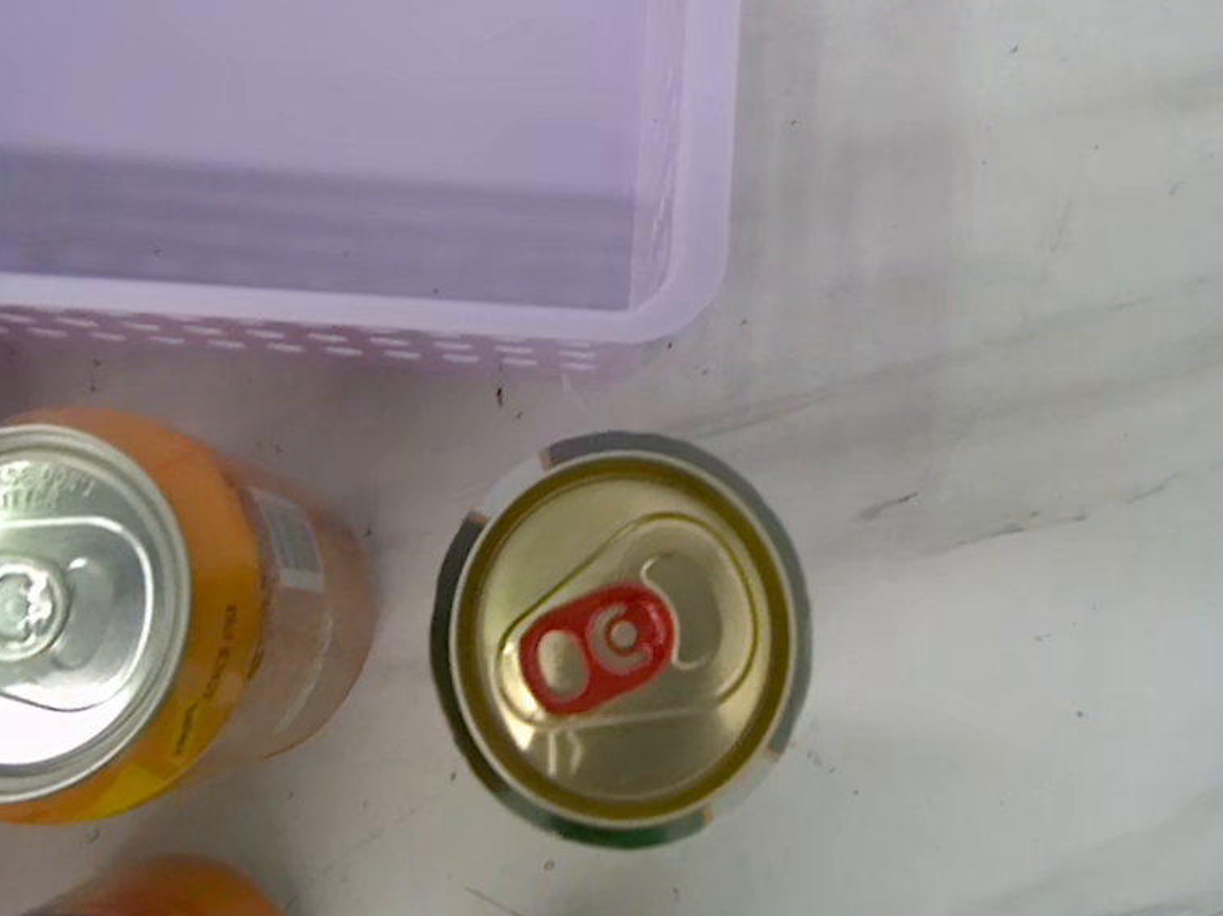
At which pixel can you see a lilac basket, and how far away, in cm? -> (79,312), 22 cm
I'm wondering whether the gold-top can is less wide than 3 cm. -> No
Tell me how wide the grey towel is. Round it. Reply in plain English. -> I can't see the grey towel here.
